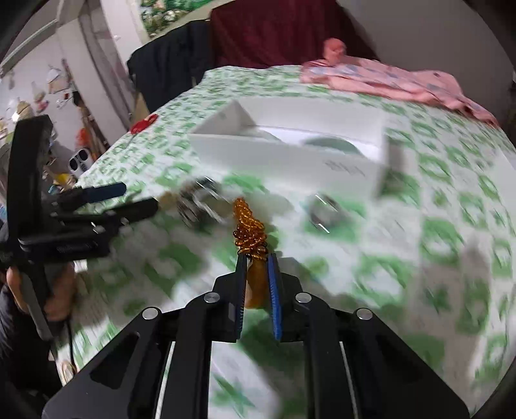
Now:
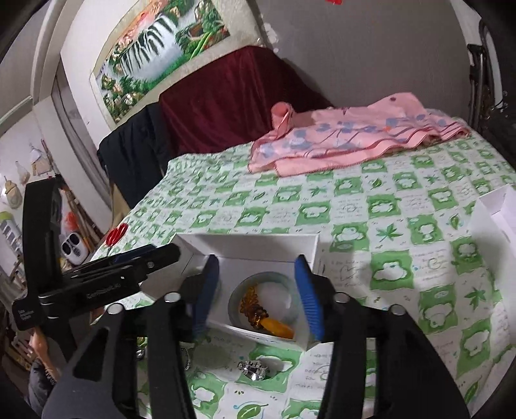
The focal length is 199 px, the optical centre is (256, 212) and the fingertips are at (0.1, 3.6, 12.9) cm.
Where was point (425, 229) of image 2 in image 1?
[458, 156]
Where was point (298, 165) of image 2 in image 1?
[350, 84]
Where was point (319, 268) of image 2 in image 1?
[382, 143]
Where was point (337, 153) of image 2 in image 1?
[385, 86]
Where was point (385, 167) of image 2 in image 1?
[426, 111]
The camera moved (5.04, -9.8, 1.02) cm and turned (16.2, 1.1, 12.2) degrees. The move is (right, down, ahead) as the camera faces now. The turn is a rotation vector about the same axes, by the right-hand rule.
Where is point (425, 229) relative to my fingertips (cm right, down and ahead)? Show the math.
Match in image 1: (458, 156)
Lens distortion: too large to triangulate
Depth: about 16.0 cm
Right of the camera: about 18.7 cm
Down from the camera: about 1.9 cm
From the fingertips = (right, down, depth) - fingertips = (18.7, 1.9, 16.0) - (0.1, 3.6, 12.9) = (18.6, -1.7, 3.1) cm
Is that point where the fingertips would close? no
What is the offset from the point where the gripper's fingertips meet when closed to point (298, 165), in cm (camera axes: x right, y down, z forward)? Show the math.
Match in image 1: (350, 84)
Lens distortion: too large to triangulate
Depth: about 33.1 cm
Right of the camera: about 7.2 cm
Down from the camera: about -8.0 cm
From the fingertips = (right, down, depth) - fingertips = (7.2, -8.0, 33.1) - (0.1, 3.6, 12.9) = (7.1, -11.6, 20.2) cm
Is that point where the fingertips would close? no
